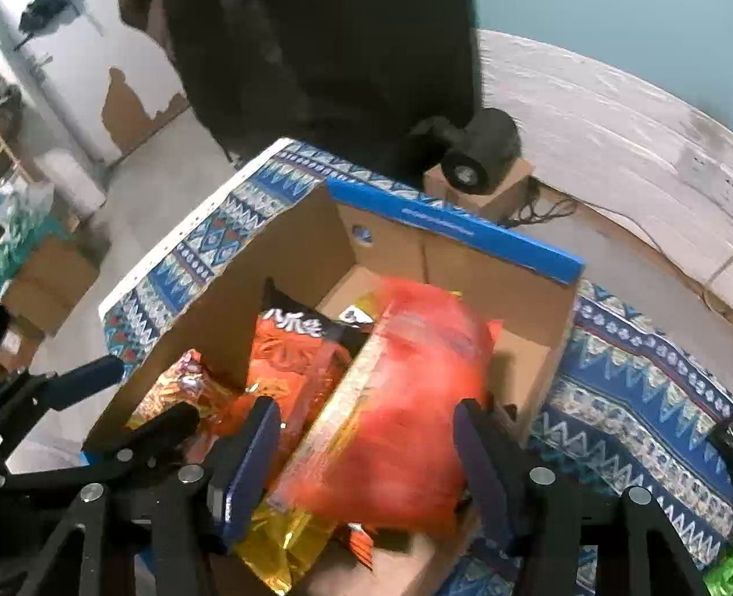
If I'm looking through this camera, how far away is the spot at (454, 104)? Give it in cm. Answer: 70
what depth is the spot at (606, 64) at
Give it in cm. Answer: 44
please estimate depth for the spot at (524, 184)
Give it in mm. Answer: 770
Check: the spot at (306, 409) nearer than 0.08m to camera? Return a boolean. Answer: false
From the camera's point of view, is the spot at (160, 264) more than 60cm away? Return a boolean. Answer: false
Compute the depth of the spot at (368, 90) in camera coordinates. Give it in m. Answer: 0.54
